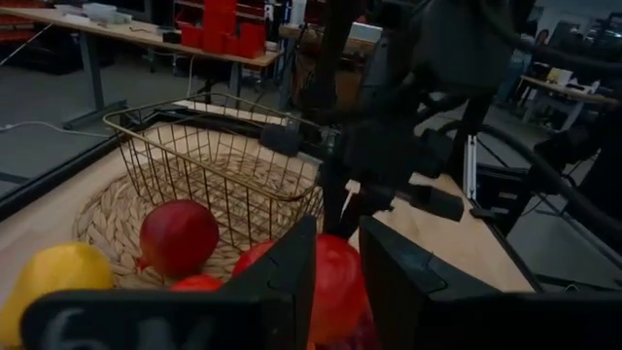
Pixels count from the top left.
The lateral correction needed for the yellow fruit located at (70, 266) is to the left.
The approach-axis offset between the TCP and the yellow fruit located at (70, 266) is 13.0 cm.
